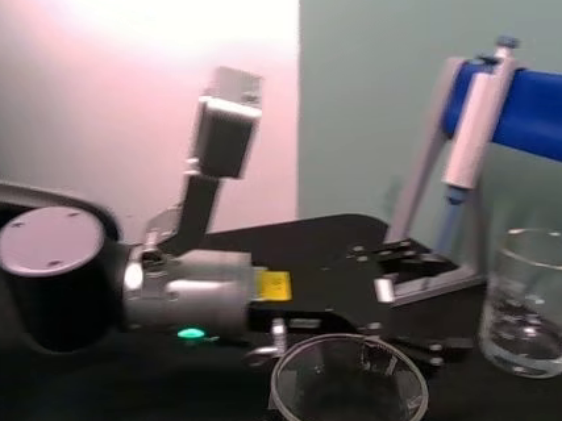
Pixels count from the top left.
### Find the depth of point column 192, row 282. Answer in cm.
32.6 cm.

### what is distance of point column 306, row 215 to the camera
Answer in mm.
1131 mm.

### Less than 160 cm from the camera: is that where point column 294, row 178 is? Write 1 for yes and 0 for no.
1

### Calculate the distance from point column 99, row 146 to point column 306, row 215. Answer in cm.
43.4 cm.

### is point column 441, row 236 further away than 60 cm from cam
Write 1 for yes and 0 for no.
0

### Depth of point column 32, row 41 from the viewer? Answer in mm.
884 mm.

